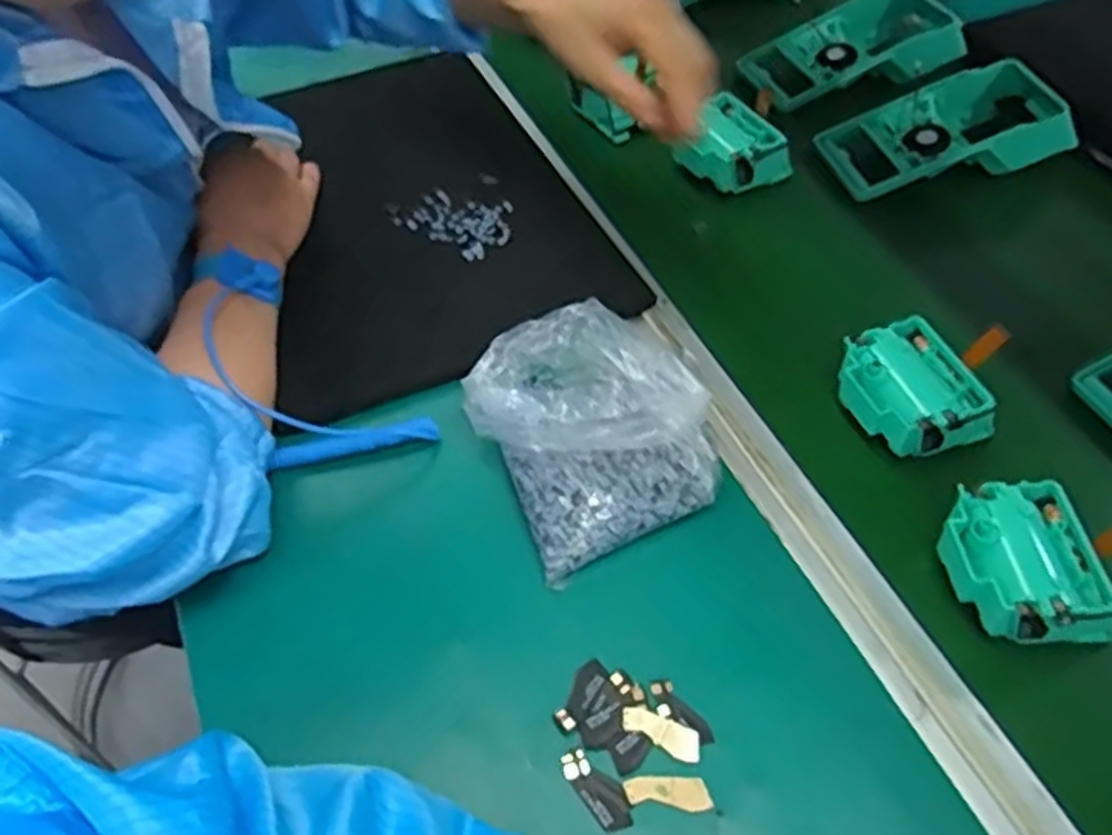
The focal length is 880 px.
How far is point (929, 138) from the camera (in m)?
0.658
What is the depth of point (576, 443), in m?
0.455
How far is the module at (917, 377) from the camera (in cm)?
51.6
